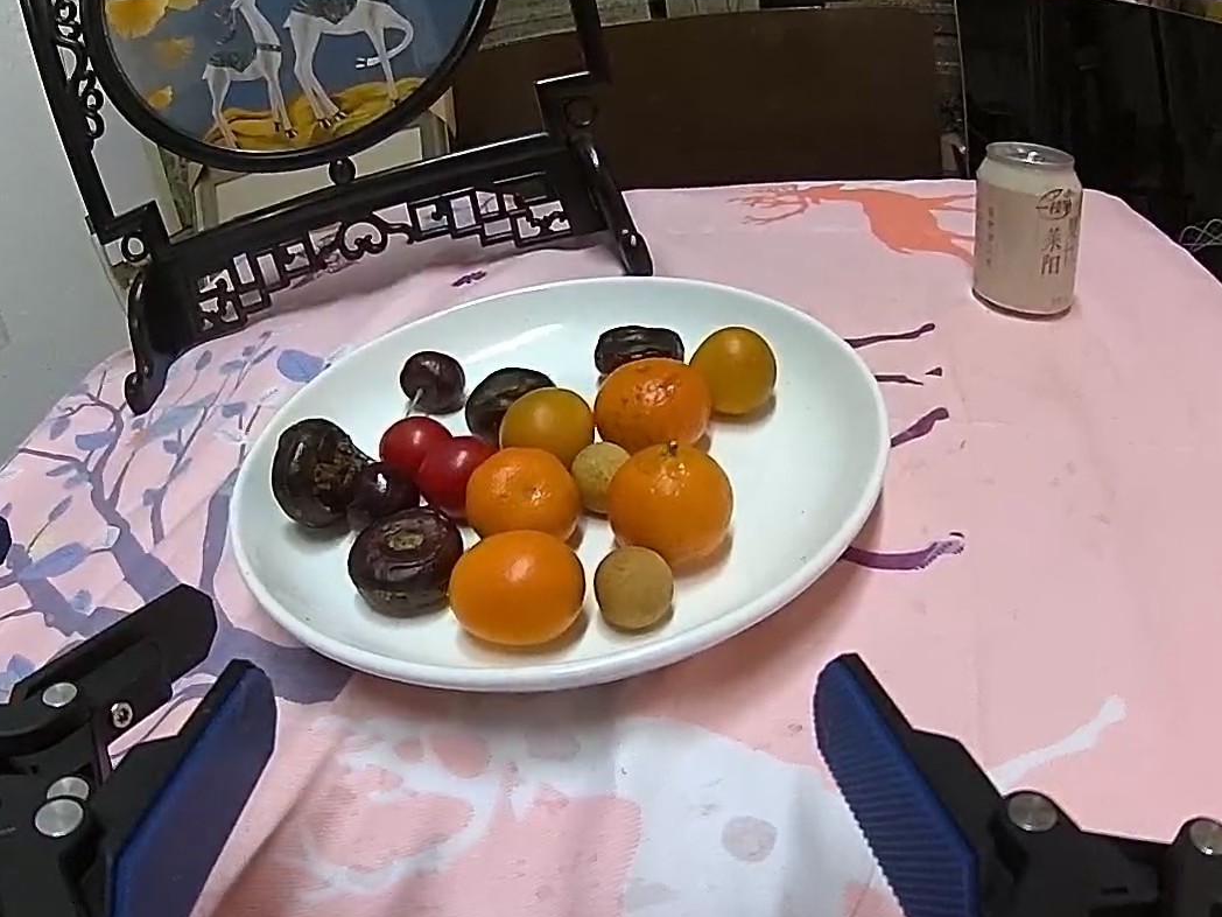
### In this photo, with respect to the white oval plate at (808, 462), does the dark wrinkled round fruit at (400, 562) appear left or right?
Left.

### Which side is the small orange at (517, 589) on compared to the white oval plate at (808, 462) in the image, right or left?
Left.

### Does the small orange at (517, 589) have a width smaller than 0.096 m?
Yes.

